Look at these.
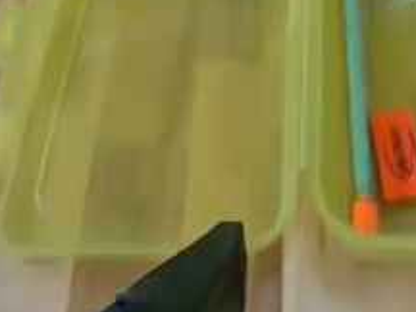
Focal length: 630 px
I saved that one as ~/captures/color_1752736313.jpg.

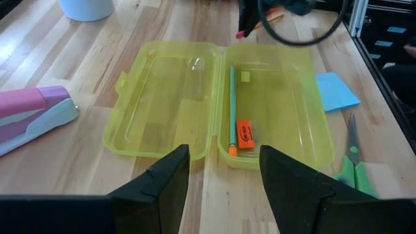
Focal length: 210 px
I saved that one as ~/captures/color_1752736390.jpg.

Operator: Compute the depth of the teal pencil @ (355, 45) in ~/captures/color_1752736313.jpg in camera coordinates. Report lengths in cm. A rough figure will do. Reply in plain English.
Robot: It's 31 cm away.
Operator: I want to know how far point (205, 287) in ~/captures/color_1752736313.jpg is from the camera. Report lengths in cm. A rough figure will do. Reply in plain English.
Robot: 8 cm or so.
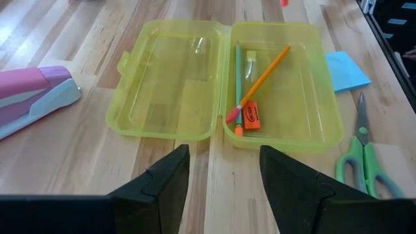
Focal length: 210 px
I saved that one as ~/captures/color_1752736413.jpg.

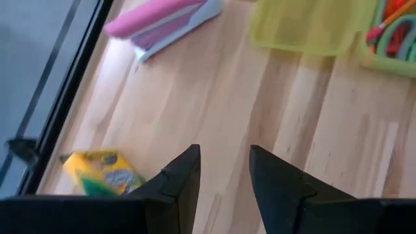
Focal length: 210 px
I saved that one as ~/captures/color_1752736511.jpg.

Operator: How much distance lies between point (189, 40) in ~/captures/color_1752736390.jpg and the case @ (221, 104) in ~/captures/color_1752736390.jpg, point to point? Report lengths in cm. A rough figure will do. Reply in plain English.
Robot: Best guess: 17 cm.
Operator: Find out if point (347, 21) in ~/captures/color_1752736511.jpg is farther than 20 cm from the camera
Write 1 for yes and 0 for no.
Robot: 1
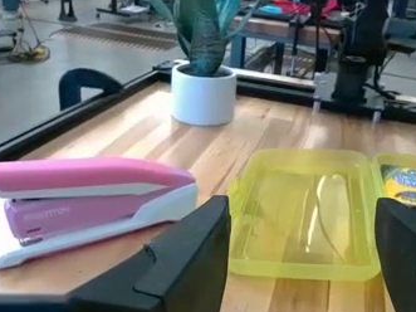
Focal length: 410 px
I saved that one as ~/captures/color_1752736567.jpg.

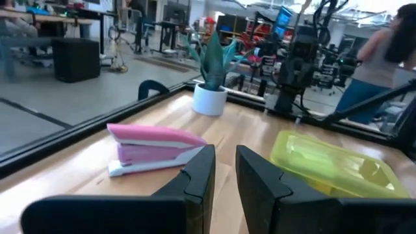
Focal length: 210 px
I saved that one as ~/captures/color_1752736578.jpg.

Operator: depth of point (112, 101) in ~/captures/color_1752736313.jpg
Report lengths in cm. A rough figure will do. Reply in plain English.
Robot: 31 cm, roughly.
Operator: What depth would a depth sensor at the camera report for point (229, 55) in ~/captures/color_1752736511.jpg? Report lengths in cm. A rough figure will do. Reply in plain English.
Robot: It's roughly 32 cm from the lens.
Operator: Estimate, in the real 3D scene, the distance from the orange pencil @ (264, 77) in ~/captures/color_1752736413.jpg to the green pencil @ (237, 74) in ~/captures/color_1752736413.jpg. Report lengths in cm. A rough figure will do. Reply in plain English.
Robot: Straight line: 4 cm.
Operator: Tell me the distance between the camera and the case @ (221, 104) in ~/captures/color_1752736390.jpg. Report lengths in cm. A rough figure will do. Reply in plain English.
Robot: It's roughly 33 cm from the lens.
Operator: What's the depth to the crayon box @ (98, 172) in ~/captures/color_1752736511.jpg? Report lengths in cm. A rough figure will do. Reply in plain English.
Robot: 28 cm from the camera.
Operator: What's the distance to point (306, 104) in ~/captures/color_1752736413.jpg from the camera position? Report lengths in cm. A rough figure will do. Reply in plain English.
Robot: Depth: 31 cm.
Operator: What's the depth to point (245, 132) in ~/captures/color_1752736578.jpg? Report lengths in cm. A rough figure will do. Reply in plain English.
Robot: Close to 55 cm.
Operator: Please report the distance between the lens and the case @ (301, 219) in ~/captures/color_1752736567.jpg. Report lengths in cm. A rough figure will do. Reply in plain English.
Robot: Roughly 40 cm.
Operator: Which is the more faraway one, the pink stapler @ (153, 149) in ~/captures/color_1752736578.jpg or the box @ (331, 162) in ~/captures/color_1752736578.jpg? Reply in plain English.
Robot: The box is further away.
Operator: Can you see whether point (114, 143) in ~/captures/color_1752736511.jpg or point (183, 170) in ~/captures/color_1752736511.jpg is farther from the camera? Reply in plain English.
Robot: Point (114, 143) in ~/captures/color_1752736511.jpg.
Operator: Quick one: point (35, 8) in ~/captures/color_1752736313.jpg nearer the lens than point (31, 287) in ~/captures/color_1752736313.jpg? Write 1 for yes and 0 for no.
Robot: 0
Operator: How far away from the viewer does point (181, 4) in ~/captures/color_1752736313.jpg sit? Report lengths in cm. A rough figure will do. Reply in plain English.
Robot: The camera is 34 cm from point (181, 4) in ~/captures/color_1752736313.jpg.
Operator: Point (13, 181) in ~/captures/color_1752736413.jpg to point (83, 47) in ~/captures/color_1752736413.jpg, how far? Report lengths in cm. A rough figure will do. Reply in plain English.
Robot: 22 cm or so.
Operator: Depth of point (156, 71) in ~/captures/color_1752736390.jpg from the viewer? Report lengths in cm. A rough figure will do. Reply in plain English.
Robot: Approximately 36 cm.
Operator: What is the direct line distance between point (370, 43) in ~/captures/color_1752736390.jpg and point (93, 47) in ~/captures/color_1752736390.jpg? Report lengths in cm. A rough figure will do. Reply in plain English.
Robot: They're about 70 cm apart.
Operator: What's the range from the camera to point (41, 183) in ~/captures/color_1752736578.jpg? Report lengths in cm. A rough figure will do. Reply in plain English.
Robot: Roughly 29 cm.
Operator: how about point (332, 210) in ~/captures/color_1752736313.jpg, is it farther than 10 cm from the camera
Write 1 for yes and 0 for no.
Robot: 1
